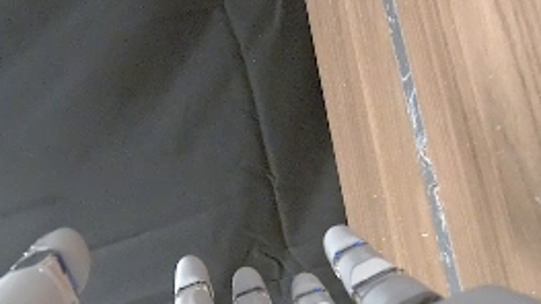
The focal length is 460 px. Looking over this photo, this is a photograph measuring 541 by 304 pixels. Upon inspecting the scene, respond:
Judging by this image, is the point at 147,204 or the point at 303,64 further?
the point at 303,64

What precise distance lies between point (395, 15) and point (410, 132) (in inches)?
2.82

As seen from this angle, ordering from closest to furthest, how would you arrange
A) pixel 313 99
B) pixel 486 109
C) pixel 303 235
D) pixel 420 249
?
pixel 486 109 < pixel 420 249 < pixel 303 235 < pixel 313 99

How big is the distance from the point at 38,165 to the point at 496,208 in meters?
0.587

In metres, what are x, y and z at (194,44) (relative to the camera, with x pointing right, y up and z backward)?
(-0.113, 0.136, -0.679)

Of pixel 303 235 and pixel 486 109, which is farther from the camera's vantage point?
pixel 303 235

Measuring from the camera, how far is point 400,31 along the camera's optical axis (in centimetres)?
34.1

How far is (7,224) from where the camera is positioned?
1.949 ft

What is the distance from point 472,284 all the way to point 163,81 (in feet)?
1.639

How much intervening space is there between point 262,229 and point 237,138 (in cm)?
11.9

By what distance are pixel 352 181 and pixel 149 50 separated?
0.353 meters

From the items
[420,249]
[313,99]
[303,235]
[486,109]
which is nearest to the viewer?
[486,109]

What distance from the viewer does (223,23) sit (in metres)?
0.688

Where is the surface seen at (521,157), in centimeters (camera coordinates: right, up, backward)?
(10.2, -0.5, -21.6)

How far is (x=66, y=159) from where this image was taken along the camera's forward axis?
0.627 m

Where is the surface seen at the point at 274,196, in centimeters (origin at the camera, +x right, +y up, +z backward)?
(0.2, -5.4, -59.2)

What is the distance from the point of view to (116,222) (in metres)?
0.587

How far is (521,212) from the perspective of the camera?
0.218 meters

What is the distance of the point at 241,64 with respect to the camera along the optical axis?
663 mm

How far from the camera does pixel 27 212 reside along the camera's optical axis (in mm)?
599

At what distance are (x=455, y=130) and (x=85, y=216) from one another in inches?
19.00

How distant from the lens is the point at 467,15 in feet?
0.825

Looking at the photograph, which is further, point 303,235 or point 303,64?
point 303,64
